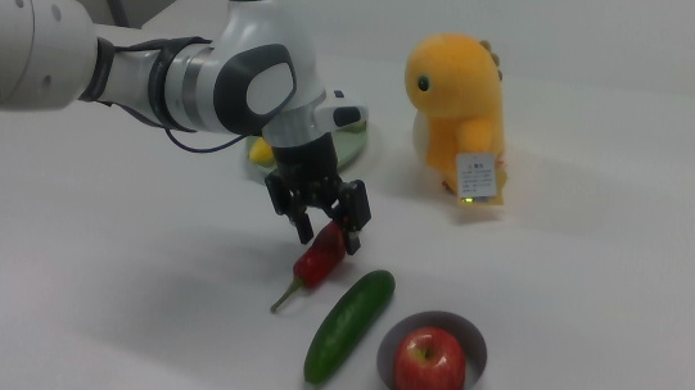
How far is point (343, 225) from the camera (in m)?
0.962
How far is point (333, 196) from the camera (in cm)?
95.3
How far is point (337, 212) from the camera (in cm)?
96.1
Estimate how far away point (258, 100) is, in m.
0.807
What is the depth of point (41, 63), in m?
0.600
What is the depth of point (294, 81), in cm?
87.4
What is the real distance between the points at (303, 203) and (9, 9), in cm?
48.8
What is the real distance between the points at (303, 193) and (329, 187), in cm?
4.7
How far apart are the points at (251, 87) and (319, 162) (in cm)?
16.8
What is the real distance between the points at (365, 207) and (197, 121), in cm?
24.9
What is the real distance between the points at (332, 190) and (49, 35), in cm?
42.7
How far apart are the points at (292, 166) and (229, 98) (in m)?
0.166
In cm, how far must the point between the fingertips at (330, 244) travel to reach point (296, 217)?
5.8
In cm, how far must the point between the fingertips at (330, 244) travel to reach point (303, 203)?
7.2
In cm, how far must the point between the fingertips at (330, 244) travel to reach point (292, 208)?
7.2
